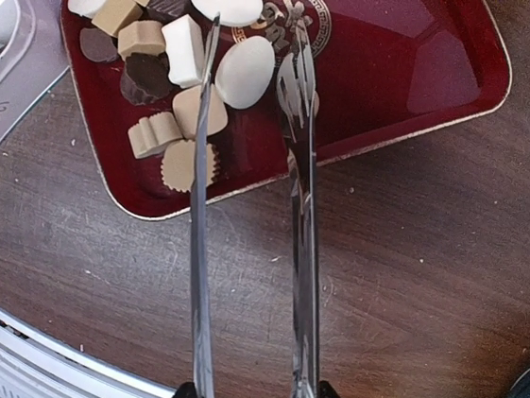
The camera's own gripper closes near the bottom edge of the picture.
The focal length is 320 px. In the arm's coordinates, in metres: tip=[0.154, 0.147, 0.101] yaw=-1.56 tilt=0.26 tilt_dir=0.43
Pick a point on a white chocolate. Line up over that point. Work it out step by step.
White chocolate: at (181, 33)
Spot straight below the gripper: (272, 288)
Error right in the picture ~ -0.041 m
Error up in the picture ~ 0.140 m
Picture right, in the arm's axes = (cos(yaw), sin(yaw)) = (cos(-1.56), sin(-1.56)) = (0.011, -1.000)
Picture up, in the arm's axes = (-sin(yaw), cos(yaw)) = (1.000, 0.011)
Move = error right * picture right + error up * picture up = -0.041 * (0.011, -1.000) + 0.140 * (1.000, 0.011) = (0.140, 0.043) m
New position = tip + move = (0.154, 0.147) + (0.140, 0.043) = (0.294, 0.190) m
Length of the move = sqrt(0.140**2 + 0.043**2) = 0.146 m
Lined up already (within 0.02 m)? 0.146 >= 0.02, so no
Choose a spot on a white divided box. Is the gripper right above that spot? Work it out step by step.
White divided box: at (5, 57)
Spot straight below the gripper: (272, 288)
Error right in the picture ~ -0.133 m
Error up in the picture ~ 0.138 m
Picture right, in the arm's axes = (cos(yaw), sin(yaw)) = (cos(-1.56), sin(-1.56)) = (0.011, -1.000)
Picture up, in the arm's axes = (-sin(yaw), cos(yaw)) = (1.000, 0.011)
Move = error right * picture right + error up * picture up = -0.133 * (0.011, -1.000) + 0.138 * (1.000, 0.011) = (0.137, 0.135) m
New position = tip + move = (0.154, 0.147) + (0.137, 0.135) = (0.291, 0.282) m
Length of the move = sqrt(0.137**2 + 0.135**2) = 0.192 m
Lined up (within 0.02 m)? 0.192 >= 0.02, so no
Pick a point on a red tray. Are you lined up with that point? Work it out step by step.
Red tray: at (408, 68)
Spot straight below the gripper: (272, 288)
Error right in the picture ~ 0.079 m
Error up in the picture ~ 0.126 m
Picture right, in the arm's axes = (cos(yaw), sin(yaw)) = (cos(-1.56), sin(-1.56)) = (0.011, -1.000)
Picture up, in the arm's axes = (-sin(yaw), cos(yaw)) = (1.000, 0.011)
Move = error right * picture right + error up * picture up = 0.079 * (0.011, -1.000) + 0.126 * (1.000, 0.011) = (0.127, -0.078) m
New position = tip + move = (0.154, 0.147) + (0.127, -0.078) = (0.281, 0.069) m
Length of the move = sqrt(0.127**2 + (-0.078)**2) = 0.149 m
Lined up (within 0.02 m)? 0.149 >= 0.02, so no
